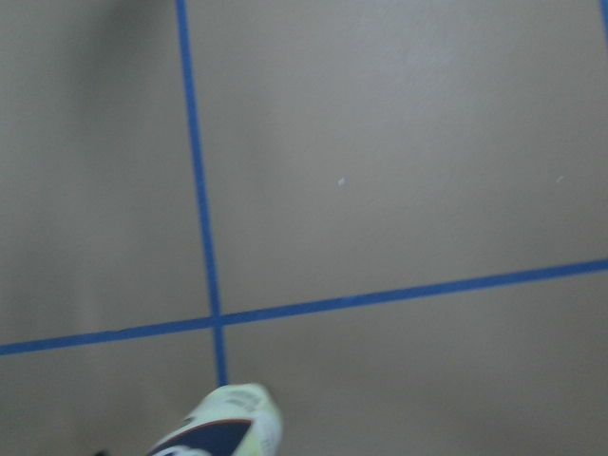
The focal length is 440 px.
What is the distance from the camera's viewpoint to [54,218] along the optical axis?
431mm

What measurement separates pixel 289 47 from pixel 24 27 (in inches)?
11.00

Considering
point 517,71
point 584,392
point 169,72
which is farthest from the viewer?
point 169,72

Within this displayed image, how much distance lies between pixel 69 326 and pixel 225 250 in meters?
0.168

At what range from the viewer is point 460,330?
1.281 ft

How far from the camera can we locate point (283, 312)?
0.405 meters

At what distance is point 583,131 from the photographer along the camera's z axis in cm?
39.8

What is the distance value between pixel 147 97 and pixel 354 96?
0.204 meters

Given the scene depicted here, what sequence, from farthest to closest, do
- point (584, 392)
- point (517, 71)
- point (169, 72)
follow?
point (169, 72), point (517, 71), point (584, 392)

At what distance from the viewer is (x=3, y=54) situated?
45.2 centimetres

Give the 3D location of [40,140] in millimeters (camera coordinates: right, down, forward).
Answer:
(-265, -87, 440)

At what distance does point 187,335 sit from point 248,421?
0.119m

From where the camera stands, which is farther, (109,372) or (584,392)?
(109,372)

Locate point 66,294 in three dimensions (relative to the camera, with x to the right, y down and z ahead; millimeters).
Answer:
(-230, 66, 423)

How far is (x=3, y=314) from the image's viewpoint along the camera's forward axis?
1.399 feet

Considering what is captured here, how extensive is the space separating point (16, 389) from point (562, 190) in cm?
54.4

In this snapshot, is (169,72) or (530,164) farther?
(169,72)

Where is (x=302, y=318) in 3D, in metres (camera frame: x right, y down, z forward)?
(-0.002, 0.085, 0.403)

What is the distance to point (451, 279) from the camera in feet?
1.297

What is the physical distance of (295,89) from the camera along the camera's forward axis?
424 millimetres

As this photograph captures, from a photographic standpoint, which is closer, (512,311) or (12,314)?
(512,311)

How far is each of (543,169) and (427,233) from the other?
120 mm

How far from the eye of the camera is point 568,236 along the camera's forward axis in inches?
15.39
